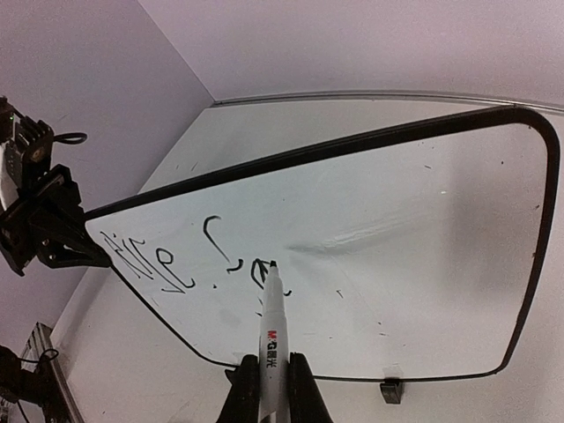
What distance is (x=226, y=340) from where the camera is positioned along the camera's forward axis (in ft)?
0.81

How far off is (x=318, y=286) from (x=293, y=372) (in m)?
0.09

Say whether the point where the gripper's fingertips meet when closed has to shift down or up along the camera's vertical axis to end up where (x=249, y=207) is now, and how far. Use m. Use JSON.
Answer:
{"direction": "up", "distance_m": 0.054}

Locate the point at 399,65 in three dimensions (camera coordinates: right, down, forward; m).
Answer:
(0.203, -0.241, 0.431)

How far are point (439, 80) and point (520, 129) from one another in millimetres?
413

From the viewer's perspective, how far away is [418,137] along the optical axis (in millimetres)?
101

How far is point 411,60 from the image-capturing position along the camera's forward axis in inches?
16.16

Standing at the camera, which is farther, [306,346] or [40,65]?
[40,65]

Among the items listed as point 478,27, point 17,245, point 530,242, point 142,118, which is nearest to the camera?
point 530,242

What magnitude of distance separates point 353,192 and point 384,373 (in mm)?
175

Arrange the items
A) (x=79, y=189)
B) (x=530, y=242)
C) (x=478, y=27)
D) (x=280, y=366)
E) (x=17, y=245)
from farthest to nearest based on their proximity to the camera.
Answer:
(x=79, y=189)
(x=478, y=27)
(x=17, y=245)
(x=530, y=242)
(x=280, y=366)

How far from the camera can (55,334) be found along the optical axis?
0.53 m

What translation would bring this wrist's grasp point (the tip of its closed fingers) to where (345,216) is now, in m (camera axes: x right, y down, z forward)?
(0.029, -0.050, 0.038)

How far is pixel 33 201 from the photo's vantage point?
0.21m

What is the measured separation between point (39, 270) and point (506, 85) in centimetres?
95.7

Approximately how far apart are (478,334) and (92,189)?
0.73 meters

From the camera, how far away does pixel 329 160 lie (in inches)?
4.64

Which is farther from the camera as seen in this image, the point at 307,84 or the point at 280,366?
the point at 307,84

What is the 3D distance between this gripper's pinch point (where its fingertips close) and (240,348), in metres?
0.17

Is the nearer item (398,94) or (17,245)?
(17,245)

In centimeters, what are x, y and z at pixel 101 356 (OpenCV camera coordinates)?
(-29.9, 24.6, 42.3)

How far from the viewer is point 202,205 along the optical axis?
0.504 feet

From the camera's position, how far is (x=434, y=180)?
109 millimetres

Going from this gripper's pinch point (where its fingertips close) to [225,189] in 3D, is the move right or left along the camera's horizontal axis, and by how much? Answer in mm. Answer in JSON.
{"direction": "left", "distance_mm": 26}

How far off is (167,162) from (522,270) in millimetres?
705

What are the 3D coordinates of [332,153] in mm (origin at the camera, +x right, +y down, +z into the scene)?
(22, -23, 116)

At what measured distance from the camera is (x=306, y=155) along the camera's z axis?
4.70 inches
